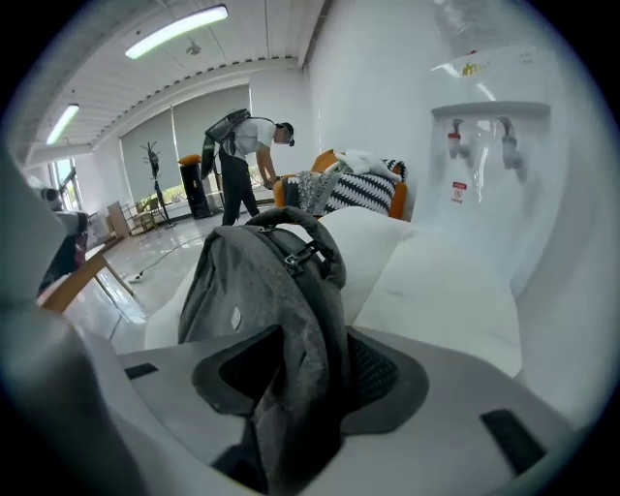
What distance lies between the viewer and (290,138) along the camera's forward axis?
1.270 meters

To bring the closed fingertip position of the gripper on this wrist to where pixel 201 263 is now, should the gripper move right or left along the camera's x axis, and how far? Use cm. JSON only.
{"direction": "left", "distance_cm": 13.9}

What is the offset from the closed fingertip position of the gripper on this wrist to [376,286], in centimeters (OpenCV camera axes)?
(10.0, -0.6, 8.7)

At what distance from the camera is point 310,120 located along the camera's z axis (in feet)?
6.625

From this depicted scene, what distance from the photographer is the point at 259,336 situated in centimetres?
7.8

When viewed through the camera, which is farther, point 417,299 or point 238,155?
point 238,155

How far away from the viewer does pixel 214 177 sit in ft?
7.416

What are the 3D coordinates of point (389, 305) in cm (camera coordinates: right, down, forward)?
(10.0, 6.6, 16.6)

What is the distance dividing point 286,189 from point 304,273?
540 mm

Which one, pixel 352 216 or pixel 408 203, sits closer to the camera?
pixel 352 216

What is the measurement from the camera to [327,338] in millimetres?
87

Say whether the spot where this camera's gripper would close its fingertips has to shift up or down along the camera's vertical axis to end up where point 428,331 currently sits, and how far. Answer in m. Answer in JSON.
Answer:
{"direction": "down", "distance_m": 0.030}

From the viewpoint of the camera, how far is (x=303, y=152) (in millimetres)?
2274

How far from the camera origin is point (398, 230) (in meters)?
0.213

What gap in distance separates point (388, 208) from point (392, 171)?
224 mm

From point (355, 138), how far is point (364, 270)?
4.214 ft

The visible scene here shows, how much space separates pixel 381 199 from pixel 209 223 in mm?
2361

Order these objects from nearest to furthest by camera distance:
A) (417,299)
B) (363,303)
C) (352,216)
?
(417,299)
(363,303)
(352,216)

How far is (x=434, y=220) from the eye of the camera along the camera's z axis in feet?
0.897

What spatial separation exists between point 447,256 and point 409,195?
67.0 centimetres

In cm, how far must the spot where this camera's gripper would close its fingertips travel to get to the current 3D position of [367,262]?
15.3

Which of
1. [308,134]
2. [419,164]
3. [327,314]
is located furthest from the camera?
[308,134]

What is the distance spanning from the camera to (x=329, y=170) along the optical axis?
76.1 cm

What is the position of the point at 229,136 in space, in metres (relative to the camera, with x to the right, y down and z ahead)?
(-0.713, -1.028, 0.984)

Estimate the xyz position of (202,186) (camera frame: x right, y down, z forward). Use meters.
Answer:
(-1.846, -1.148, 2.059)

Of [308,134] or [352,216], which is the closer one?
[352,216]

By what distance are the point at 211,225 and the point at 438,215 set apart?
2.413 meters
